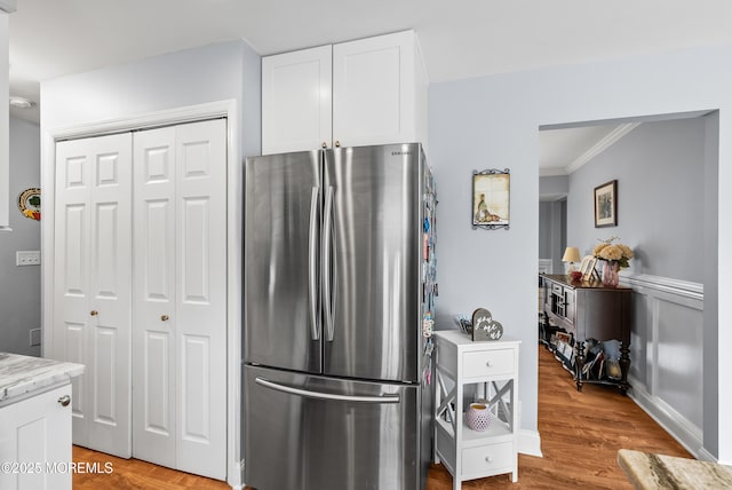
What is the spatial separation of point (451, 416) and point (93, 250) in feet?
8.19

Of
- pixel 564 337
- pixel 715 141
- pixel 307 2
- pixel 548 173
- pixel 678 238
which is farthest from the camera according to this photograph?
pixel 548 173

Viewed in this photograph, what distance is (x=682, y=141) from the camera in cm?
261

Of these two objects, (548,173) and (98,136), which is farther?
(548,173)

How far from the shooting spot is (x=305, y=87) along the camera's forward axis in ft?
6.67

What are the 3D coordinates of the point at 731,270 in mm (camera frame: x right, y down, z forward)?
(2084, 147, 2033)

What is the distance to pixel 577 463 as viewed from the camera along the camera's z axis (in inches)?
86.7

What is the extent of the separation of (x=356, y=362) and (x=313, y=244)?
61cm

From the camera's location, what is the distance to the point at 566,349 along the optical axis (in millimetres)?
3889

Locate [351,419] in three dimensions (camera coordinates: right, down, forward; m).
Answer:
(-0.07, 0.83, 1.70)

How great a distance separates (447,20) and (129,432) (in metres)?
3.00

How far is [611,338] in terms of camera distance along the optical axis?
125 inches

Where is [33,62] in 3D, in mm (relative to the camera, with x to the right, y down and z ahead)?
(-2055, -1128, 2205)

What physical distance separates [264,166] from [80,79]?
5.16ft

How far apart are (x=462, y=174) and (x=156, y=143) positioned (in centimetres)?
195

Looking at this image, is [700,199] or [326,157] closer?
[326,157]

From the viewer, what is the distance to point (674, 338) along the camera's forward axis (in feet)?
8.56

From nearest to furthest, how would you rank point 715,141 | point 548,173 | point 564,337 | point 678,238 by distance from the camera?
point 715,141
point 678,238
point 564,337
point 548,173

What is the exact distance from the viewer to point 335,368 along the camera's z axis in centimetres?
174

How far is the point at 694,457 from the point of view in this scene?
2.26 metres

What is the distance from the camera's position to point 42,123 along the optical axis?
241cm

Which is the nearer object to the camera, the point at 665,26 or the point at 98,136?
the point at 665,26

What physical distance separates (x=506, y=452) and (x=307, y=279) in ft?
4.93
